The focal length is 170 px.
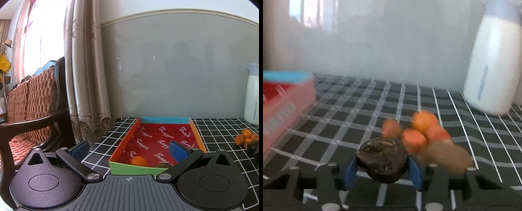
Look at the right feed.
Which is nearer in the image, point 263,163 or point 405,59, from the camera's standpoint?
point 263,163

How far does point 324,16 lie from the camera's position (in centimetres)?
42.6

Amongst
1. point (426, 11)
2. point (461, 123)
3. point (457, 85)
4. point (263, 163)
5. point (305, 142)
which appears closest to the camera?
point (263, 163)

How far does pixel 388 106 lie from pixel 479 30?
0.261m

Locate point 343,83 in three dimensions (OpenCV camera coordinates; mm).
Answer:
(-121, -55, 424)

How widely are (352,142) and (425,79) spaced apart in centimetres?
29.3

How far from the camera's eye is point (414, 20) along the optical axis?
1.326 ft

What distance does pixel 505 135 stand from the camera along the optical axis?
278 mm

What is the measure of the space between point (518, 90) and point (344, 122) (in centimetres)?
48.0

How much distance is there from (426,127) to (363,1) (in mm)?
365

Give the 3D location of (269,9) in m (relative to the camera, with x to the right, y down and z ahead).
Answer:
(-0.416, -0.344, 0.425)

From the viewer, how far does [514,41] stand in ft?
0.896

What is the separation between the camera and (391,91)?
406 millimetres

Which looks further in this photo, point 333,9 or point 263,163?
point 333,9

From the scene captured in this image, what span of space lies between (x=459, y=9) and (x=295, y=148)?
17.97 inches

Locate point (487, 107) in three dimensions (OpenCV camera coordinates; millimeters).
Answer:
(204, 2, 338)

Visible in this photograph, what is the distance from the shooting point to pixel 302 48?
47.2 cm

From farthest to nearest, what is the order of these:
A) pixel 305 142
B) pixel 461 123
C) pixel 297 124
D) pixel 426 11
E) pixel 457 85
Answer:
pixel 457 85
pixel 426 11
pixel 461 123
pixel 297 124
pixel 305 142

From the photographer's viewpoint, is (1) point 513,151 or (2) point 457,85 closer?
(1) point 513,151

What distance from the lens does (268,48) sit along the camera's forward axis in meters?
0.485

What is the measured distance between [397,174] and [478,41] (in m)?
0.338

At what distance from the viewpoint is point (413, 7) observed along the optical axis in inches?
15.39

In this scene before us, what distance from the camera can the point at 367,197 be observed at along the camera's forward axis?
155 millimetres
